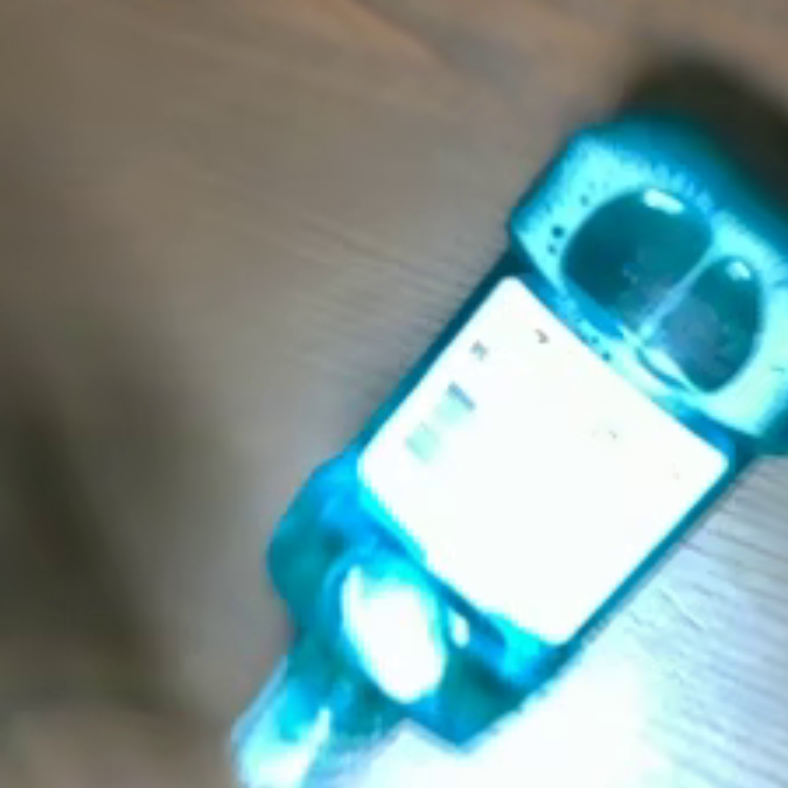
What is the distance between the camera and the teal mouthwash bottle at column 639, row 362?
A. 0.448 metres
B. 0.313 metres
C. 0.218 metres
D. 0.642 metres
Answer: C. 0.218 metres
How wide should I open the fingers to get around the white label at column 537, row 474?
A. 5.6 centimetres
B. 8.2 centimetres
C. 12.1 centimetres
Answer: A. 5.6 centimetres
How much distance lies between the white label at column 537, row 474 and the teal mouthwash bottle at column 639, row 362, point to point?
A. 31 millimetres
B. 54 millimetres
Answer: A. 31 millimetres
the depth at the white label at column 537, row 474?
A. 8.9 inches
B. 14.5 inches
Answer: A. 8.9 inches
